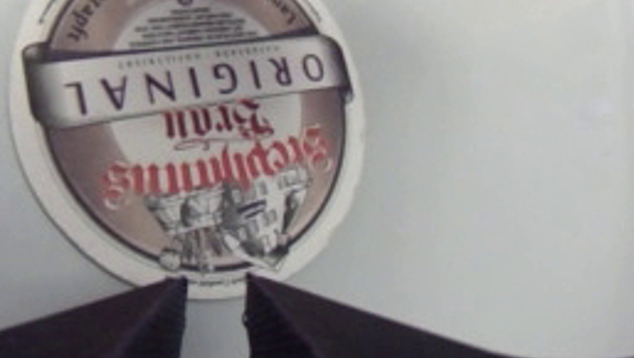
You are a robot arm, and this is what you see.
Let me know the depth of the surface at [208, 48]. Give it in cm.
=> Roughly 14.8 centimeters from the viewpoint.
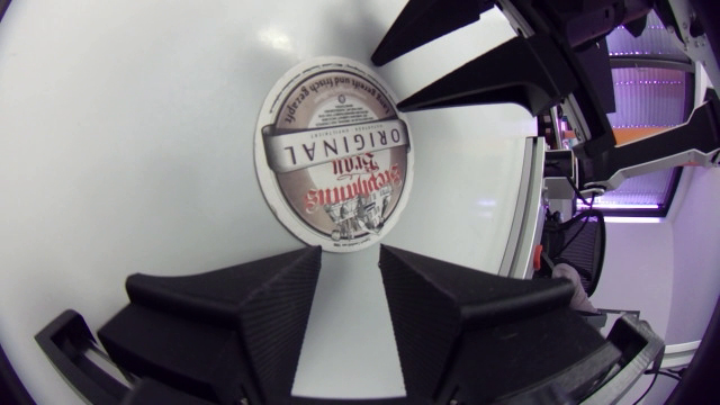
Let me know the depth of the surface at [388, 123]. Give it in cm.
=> Roughly 15.2 centimeters from the viewpoint.
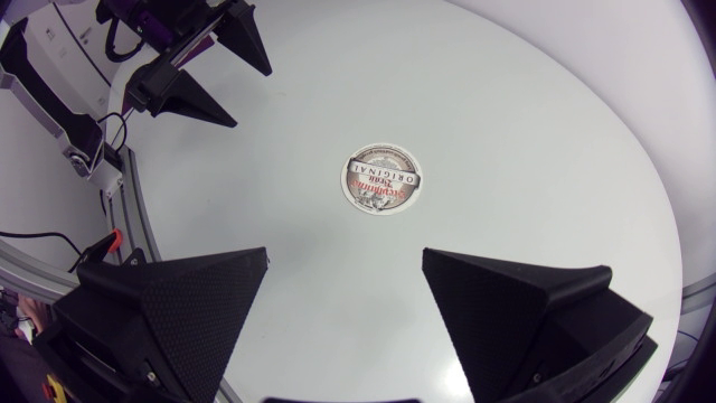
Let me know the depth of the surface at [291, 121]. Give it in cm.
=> Roughly 38.2 centimeters from the viewpoint.
